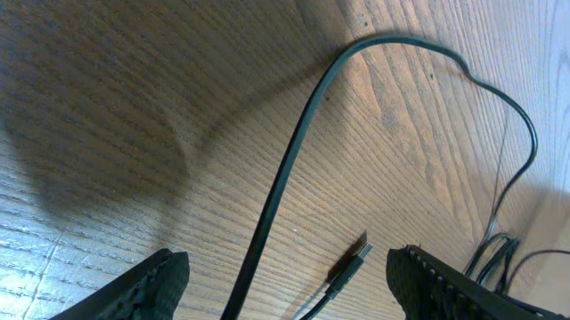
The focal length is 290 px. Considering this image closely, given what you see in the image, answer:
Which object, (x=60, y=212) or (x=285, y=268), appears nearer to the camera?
(x=60, y=212)

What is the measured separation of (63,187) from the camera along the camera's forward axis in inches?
3.67

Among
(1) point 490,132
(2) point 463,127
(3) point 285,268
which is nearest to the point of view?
(3) point 285,268

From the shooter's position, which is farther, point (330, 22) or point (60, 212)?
point (330, 22)

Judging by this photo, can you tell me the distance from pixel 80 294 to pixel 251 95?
0.329 feet

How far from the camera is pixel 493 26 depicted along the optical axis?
22.7 centimetres

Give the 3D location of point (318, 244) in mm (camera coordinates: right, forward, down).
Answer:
(20, 180, 53)

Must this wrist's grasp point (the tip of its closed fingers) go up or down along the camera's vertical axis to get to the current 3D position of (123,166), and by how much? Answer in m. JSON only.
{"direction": "up", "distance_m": 0.032}

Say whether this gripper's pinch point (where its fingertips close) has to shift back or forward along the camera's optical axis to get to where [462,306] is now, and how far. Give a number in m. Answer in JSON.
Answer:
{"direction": "back", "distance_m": 0.034}

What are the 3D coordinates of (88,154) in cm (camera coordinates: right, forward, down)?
(-6.5, 9.4, -0.2)

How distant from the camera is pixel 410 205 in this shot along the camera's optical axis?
0.769 feet

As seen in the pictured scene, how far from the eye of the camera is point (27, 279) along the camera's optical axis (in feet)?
0.312

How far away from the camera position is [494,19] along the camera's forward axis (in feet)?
0.735

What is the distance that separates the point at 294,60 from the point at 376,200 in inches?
4.69

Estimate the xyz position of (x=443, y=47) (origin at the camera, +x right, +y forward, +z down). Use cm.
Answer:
(10.6, 19.5, -7.7)

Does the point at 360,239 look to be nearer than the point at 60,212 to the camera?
No

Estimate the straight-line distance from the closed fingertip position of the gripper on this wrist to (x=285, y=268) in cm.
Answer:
8.0

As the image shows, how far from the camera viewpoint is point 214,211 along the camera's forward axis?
12.9 cm

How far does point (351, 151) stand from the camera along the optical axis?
0.563 feet

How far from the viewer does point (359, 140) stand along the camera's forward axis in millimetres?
173

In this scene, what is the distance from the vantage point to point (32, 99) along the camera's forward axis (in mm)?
82

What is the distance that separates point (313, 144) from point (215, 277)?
0.272ft

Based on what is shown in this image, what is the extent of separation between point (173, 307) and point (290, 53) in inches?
4.26

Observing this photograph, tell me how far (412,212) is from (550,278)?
0.858 metres

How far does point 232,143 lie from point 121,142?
4.2 cm

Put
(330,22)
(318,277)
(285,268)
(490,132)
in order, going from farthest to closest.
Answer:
(490,132)
(318,277)
(285,268)
(330,22)

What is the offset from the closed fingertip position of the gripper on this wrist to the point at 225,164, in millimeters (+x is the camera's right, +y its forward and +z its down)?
(-25, 30, -32)
